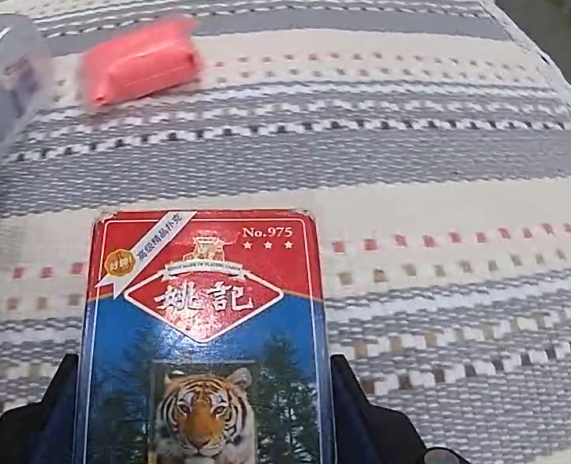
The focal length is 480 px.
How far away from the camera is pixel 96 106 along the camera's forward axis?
0.220 m

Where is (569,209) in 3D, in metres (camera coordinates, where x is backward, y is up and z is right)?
(-0.208, 0.012, 0.140)

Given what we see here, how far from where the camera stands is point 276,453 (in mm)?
98

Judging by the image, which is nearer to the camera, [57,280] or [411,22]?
[57,280]

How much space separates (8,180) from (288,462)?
183 mm

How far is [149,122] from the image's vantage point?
0.732ft

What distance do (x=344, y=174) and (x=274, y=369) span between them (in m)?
0.120

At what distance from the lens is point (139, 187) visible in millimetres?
200

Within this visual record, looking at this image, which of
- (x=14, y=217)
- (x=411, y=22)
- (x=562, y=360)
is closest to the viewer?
(x=562, y=360)

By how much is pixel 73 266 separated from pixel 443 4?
31.2cm

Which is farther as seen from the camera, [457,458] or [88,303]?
[88,303]

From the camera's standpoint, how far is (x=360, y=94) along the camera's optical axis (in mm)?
243

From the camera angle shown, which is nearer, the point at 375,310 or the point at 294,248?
the point at 294,248

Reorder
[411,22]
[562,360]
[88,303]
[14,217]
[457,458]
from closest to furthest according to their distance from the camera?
[457,458]
[88,303]
[562,360]
[14,217]
[411,22]

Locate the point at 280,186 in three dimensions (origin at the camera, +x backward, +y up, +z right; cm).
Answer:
(-20.4, 1.9, -0.2)

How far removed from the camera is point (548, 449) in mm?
142

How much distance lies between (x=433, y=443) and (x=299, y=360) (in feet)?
0.228

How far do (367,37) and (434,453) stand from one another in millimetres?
257

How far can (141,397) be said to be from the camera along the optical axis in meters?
0.100

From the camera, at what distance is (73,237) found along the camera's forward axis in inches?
7.19

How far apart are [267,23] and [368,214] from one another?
15.6 cm

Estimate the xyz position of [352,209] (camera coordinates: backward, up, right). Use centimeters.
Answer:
(-19.8, 0.9, 2.8)

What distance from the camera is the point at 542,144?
9.20 inches
